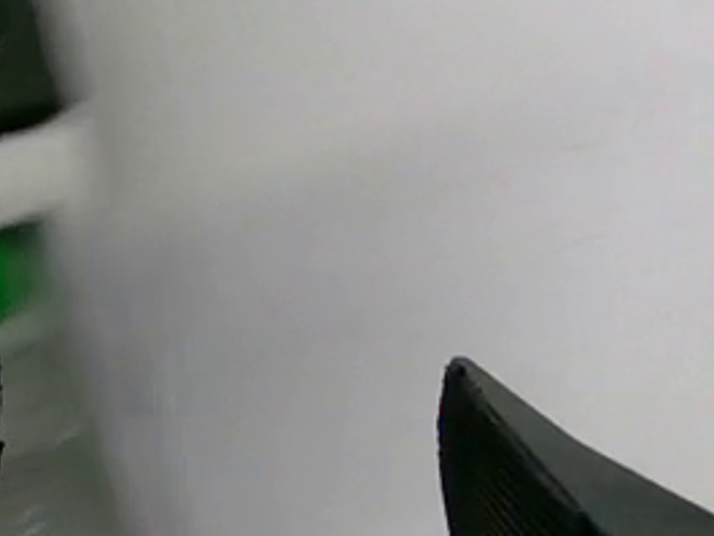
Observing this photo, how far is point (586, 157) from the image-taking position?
0.412 m

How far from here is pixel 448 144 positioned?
390mm

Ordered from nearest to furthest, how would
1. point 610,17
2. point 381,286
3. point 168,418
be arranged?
point 168,418
point 381,286
point 610,17

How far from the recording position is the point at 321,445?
38.0 cm

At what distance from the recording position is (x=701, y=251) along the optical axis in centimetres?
43.5

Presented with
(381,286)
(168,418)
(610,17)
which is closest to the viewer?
(168,418)

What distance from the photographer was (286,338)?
37.2cm

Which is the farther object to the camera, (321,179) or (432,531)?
(432,531)

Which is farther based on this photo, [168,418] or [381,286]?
[381,286]

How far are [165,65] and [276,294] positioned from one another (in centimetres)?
8.7

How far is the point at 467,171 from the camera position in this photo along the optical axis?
0.393 m

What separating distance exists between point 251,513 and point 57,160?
0.194 meters

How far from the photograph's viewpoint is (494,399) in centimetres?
12.8

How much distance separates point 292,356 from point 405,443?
0.055 meters

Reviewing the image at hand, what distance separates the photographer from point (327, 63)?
1.215 ft

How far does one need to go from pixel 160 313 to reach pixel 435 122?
121 mm

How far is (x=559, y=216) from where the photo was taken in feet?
1.342

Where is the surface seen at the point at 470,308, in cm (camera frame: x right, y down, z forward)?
(4.1, 1.5, 39.8)

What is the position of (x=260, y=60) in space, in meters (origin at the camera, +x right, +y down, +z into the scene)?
(-0.034, -0.072, 0.361)

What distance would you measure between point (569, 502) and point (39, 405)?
251 millimetres

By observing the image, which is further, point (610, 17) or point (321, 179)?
point (610, 17)

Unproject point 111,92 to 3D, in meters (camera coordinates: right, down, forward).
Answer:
(-0.081, -0.058, 0.343)

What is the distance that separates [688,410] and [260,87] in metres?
0.218
